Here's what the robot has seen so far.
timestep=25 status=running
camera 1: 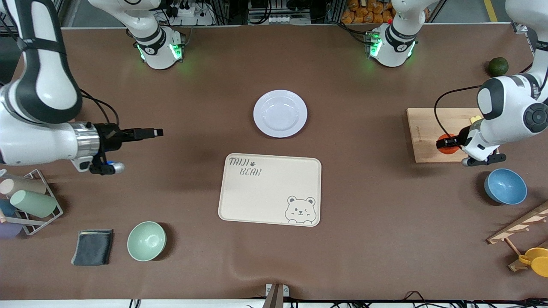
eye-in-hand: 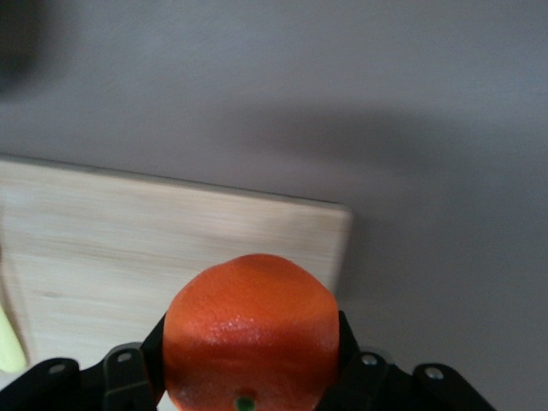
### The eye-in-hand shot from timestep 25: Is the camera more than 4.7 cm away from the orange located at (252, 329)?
Yes

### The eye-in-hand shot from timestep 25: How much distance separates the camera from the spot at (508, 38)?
20.9 cm

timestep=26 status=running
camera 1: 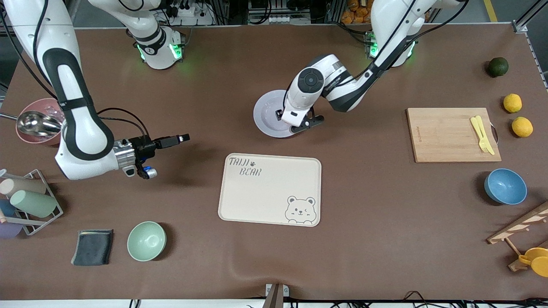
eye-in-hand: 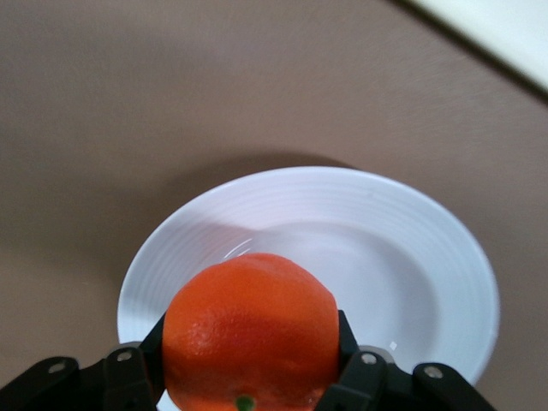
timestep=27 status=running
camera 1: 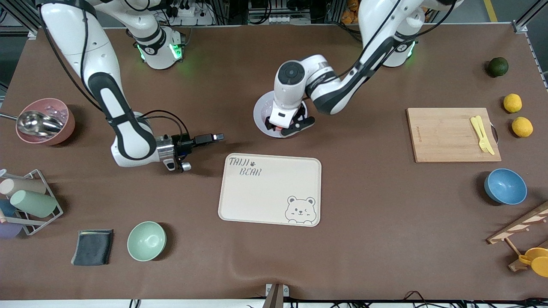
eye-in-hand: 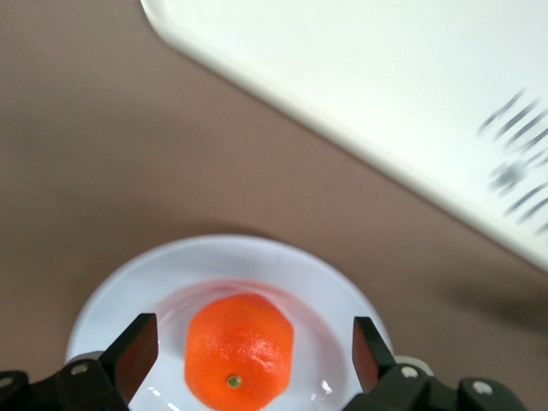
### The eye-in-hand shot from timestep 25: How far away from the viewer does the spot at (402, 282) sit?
27.0 cm

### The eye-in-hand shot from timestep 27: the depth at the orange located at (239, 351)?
19.4 cm

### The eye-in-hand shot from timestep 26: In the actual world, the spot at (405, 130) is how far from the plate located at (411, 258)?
7.1 cm

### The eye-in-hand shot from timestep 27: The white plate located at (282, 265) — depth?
21.7 cm

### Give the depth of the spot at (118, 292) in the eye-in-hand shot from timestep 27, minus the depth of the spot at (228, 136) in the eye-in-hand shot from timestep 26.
3.5 cm

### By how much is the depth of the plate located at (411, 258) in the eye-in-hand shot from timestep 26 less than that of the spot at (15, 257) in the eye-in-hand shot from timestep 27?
5.1 cm

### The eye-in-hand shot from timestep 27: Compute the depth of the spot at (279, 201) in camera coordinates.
23.1 cm

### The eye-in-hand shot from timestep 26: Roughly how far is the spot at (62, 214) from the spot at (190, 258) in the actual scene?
8.5 cm

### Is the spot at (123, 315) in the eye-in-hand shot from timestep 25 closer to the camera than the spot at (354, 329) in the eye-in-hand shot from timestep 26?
No

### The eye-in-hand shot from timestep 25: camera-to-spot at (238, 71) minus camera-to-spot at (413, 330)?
-6.9 cm

